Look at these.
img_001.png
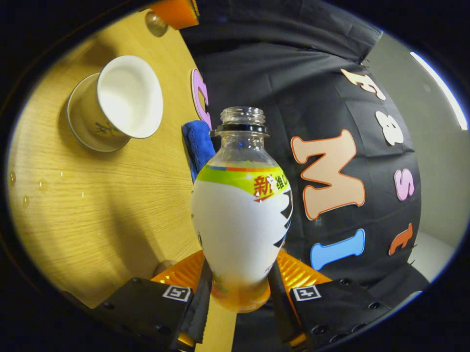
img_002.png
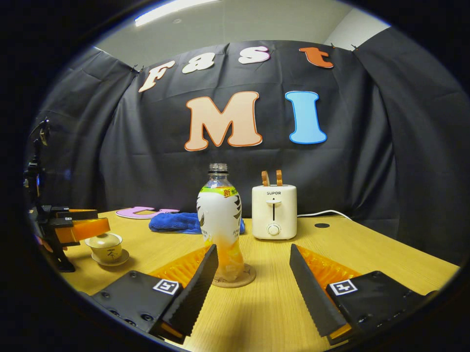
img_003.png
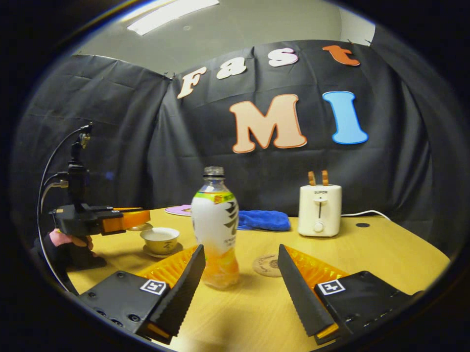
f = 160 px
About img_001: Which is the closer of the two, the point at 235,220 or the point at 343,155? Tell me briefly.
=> Should be the point at 235,220.
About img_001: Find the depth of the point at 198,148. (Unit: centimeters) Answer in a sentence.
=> That's 35.9cm.
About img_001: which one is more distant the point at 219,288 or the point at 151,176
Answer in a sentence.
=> The point at 151,176 is the more distant one.
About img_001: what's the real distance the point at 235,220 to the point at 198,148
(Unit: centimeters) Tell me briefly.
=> About 31.5cm apart.
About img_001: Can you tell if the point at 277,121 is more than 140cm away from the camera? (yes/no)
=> no
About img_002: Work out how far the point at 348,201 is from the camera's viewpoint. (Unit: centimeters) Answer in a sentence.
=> The depth is 46.4cm.
